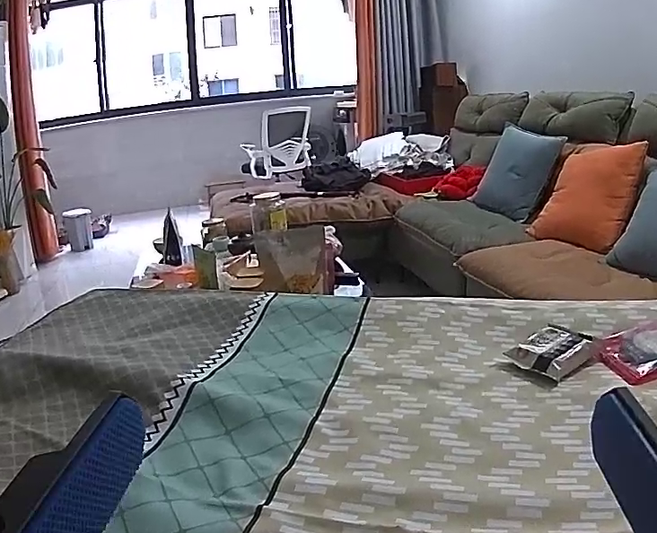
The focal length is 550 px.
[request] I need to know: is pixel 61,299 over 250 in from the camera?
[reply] No.
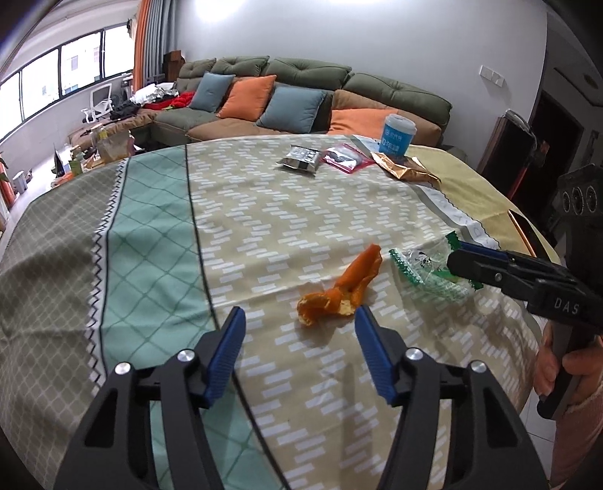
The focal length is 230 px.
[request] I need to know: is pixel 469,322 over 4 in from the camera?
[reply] Yes.
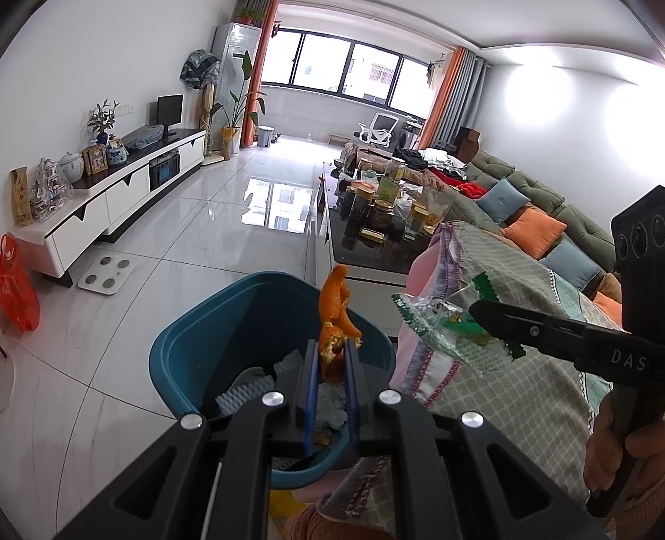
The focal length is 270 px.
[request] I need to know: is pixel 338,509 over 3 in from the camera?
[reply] Yes.
